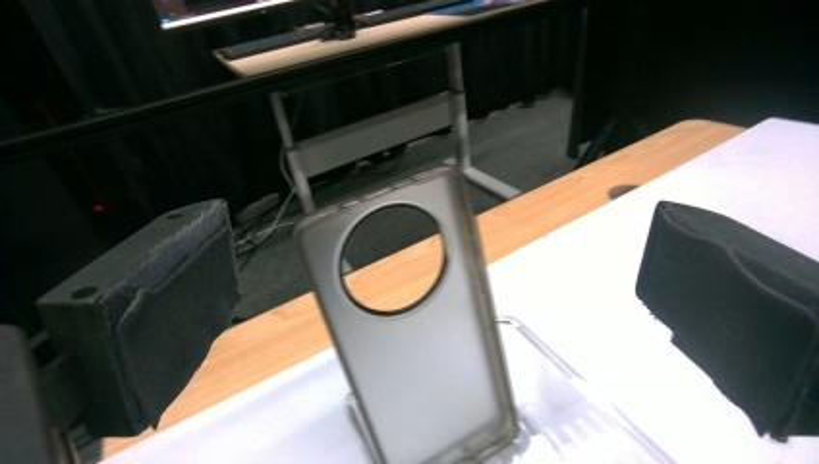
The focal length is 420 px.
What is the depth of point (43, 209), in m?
1.004
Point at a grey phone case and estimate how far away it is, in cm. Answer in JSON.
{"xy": [422, 352], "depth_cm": 20.4}
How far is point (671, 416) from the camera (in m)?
0.240
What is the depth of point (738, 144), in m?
0.495
